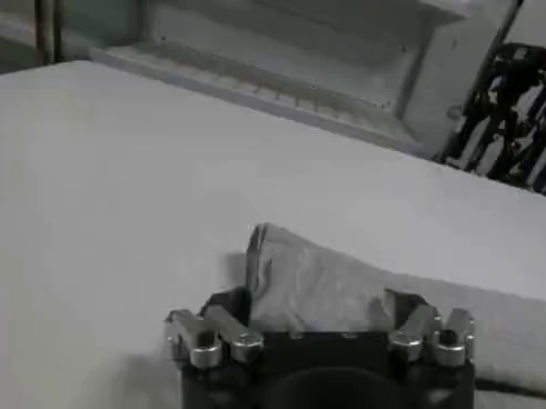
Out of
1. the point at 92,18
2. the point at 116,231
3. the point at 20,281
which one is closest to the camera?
the point at 20,281

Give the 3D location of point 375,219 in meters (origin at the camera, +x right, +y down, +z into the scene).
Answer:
(0.108, 0.016, 0.383)

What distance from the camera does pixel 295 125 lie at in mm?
609

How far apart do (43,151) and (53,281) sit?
16.8 centimetres

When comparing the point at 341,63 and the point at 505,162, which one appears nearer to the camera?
the point at 505,162

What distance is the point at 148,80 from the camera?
0.608 m

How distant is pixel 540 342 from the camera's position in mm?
257

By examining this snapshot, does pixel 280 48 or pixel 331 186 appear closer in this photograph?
pixel 331 186

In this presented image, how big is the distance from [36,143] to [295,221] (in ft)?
0.789

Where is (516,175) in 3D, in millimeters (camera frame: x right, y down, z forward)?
(780, -94, 1126)

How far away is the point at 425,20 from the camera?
46.24 inches

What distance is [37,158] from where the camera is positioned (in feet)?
1.040

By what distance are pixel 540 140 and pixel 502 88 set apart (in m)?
0.201

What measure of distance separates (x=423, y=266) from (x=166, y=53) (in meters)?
1.054

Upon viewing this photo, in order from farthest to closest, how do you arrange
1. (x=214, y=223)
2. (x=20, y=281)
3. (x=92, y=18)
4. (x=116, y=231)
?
1. (x=92, y=18)
2. (x=214, y=223)
3. (x=116, y=231)
4. (x=20, y=281)

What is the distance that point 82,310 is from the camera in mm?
197

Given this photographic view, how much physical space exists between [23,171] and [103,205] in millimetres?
72

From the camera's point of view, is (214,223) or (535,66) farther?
(535,66)

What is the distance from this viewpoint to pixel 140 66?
94.8cm

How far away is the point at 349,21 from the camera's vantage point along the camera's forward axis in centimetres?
120.7

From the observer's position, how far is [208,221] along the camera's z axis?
300 mm

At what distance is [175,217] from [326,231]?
0.132m

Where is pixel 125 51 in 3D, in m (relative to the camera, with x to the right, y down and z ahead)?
(-0.402, -0.417, 1.027)
